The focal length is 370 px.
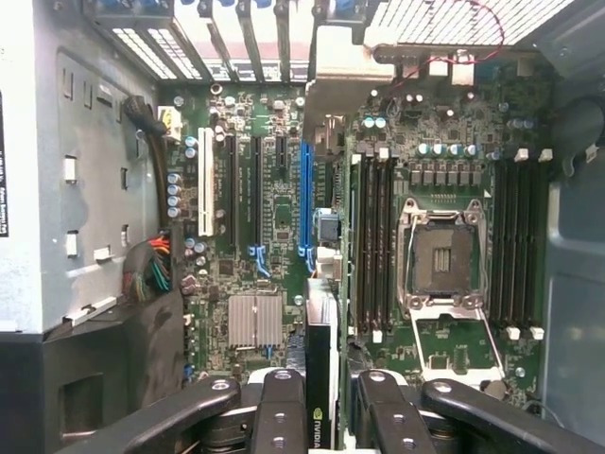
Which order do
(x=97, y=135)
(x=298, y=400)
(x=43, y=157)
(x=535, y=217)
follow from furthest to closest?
(x=535, y=217) → (x=97, y=135) → (x=43, y=157) → (x=298, y=400)

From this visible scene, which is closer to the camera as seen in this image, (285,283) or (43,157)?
(43,157)

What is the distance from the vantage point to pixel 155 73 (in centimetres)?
27.7

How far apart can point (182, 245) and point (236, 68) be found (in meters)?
0.144

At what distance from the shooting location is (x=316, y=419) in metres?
0.117

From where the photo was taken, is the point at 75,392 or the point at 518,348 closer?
the point at 75,392

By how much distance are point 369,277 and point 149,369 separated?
17.9cm

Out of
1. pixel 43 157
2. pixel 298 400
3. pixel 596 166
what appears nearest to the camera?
pixel 298 400

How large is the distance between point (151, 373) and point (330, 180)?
7.54 inches

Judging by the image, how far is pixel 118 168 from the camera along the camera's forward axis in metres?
0.241

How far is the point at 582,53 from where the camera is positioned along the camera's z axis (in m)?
0.237

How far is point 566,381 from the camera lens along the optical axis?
0.294 metres

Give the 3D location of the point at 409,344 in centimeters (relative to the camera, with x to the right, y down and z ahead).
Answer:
(9.3, 9.8, 32.0)

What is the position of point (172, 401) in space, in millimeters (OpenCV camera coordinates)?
(-31, 41, 90)

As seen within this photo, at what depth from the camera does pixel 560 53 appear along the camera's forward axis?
0.249m

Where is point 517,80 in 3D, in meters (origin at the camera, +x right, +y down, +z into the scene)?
(0.178, -0.124, 0.303)

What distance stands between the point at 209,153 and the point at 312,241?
10.9 centimetres

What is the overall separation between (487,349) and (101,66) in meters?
0.360

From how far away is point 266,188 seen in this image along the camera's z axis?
0.309 meters

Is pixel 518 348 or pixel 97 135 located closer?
pixel 97 135

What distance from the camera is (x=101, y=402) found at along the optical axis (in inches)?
7.44

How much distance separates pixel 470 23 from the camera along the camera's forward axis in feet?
0.779

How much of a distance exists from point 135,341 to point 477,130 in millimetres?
300
